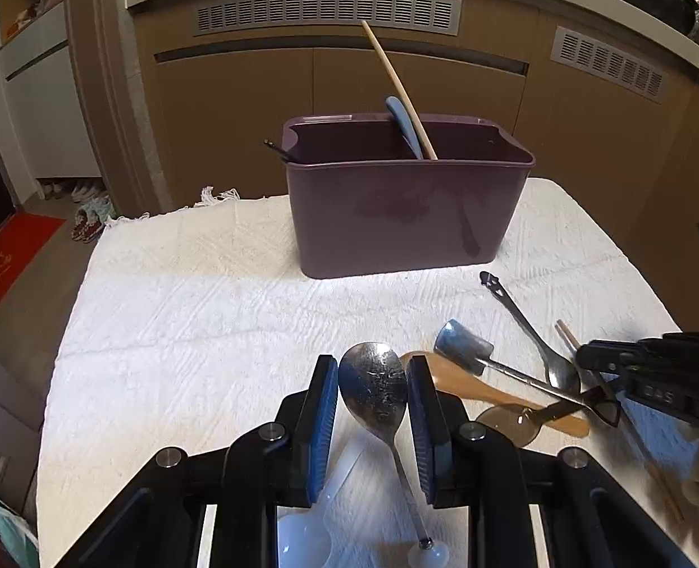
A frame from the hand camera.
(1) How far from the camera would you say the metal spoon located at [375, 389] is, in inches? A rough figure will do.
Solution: ~5in
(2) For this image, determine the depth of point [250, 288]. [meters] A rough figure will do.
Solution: ~0.28m
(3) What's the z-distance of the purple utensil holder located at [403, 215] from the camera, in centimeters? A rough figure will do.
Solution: ~25cm
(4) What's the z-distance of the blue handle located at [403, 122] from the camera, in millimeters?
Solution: ~260mm
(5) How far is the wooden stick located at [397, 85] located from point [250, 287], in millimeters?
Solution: ~209mm
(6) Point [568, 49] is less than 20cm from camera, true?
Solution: no
